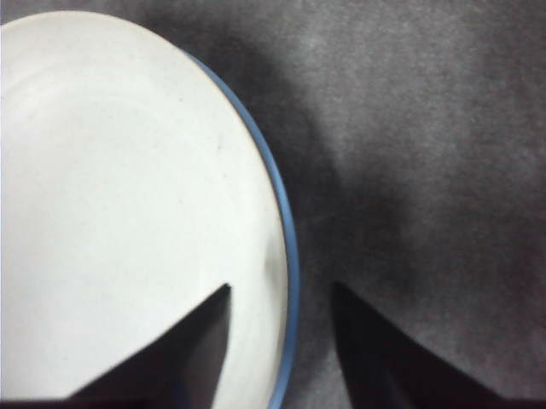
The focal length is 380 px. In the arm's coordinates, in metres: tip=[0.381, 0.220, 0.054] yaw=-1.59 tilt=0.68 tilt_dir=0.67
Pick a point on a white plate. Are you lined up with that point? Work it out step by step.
White plate: pixel (111, 170)
Going straight down, the gripper lands at: (282, 295)
Gap right in the image ≈ -0.086 m
Gap up in the image ≈ 0.048 m
Image right, in the arm's axes = (cos(yaw), sin(yaw)) = (cos(-1.59), sin(-1.59)) = (-0.019, -1.000)
Image up, in the arm's axes = (-sin(yaw), cos(yaw)) = (1.000, -0.019)
Move = gap right * image right + gap up * image up = -0.086 * (-0.019, -1.000) + 0.048 * (1.000, -0.019) = (0.050, 0.085) m
New position = tip + move = (0.381, 0.220) + (0.050, 0.085) = (0.431, 0.305) m
Length of the move = sqrt(0.050^2 + 0.085^2) = 0.099 m
Lined up (within 0.02 m)? 0.099 >= 0.02, so no
